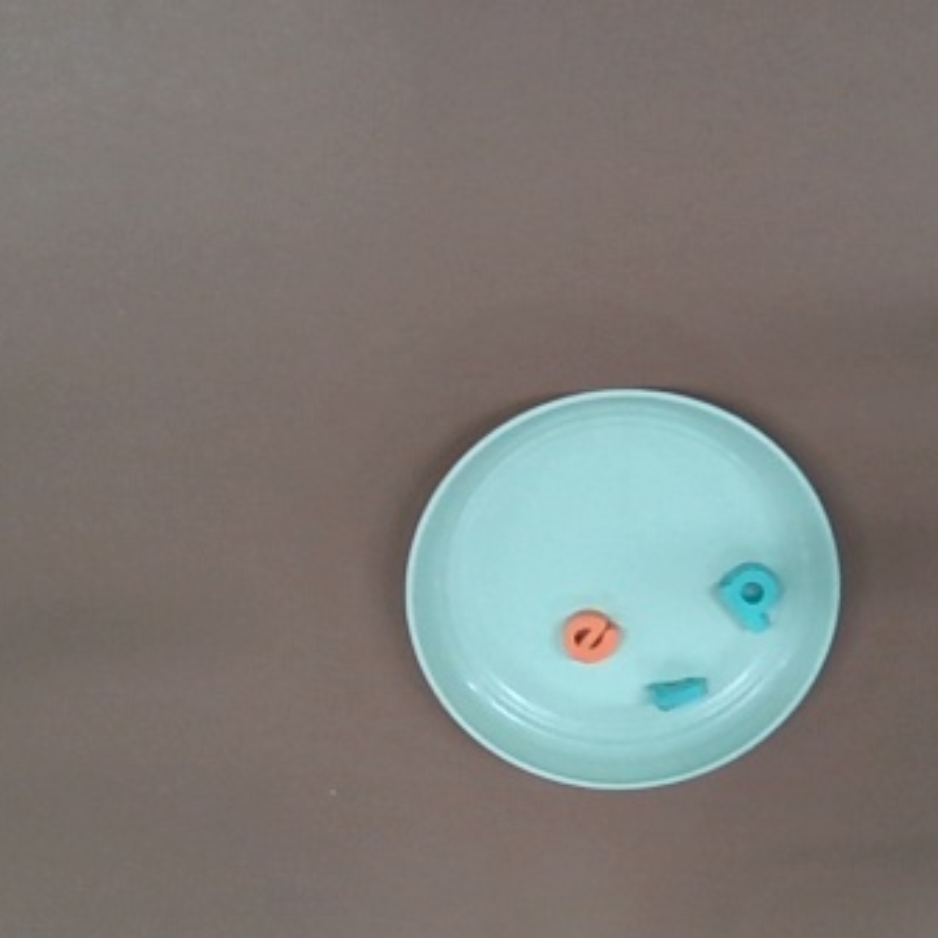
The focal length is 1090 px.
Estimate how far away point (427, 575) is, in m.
0.495
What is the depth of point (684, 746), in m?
0.539
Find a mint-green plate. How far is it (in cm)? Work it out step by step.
Position in the image: (611, 499)
Edges: (407, 589), (838, 589)
Size in pixels = 838 - 407 = 431 px
True size: about 19.7 cm
Distance from the camera = focal length * true size / size in pixels = 1090 * 19.7 / 431 = 49.8 cm
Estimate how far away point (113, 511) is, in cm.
49.7
